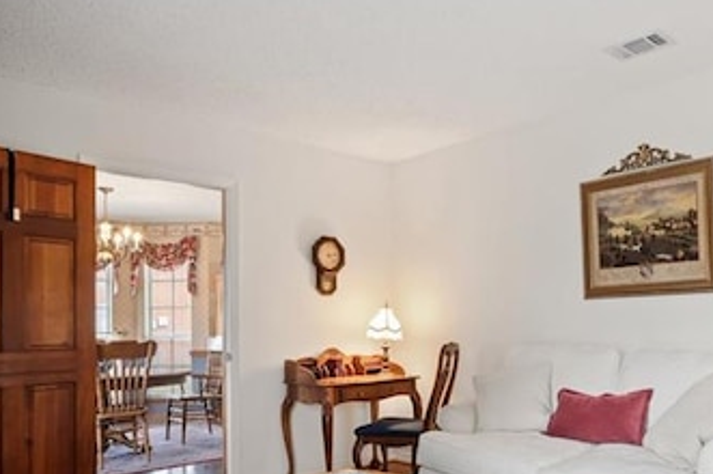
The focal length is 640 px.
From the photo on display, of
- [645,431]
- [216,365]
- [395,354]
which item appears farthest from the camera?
[216,365]

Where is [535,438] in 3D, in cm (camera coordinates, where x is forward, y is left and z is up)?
(326, -96, -108)

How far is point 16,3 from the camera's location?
10.4 ft

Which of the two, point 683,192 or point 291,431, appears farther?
point 291,431

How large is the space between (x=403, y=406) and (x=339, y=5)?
129 inches

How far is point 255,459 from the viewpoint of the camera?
4.54m

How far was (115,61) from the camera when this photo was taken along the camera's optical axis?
12.3 feet

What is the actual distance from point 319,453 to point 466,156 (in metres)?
2.52

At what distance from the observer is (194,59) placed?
12.1 ft

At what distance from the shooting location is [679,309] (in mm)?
3386

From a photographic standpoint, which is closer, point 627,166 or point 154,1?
point 154,1

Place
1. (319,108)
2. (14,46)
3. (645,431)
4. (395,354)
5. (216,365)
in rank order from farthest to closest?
1. (216,365)
2. (395,354)
3. (319,108)
4. (14,46)
5. (645,431)

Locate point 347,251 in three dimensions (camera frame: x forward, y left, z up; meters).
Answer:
(5.26, 0.04, -0.13)

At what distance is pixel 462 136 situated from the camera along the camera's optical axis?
4.81 m

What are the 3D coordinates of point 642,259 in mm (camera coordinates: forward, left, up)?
(3590, -1702, -126)

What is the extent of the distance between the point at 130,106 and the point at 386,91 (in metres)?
1.63

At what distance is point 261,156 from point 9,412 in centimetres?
228

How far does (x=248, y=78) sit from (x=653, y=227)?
2.47 metres

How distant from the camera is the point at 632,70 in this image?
11.3ft

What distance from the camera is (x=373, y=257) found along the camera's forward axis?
5406 millimetres

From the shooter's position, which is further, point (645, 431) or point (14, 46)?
point (14, 46)

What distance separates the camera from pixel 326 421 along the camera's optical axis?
4.36m

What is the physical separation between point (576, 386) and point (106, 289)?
7.04 m
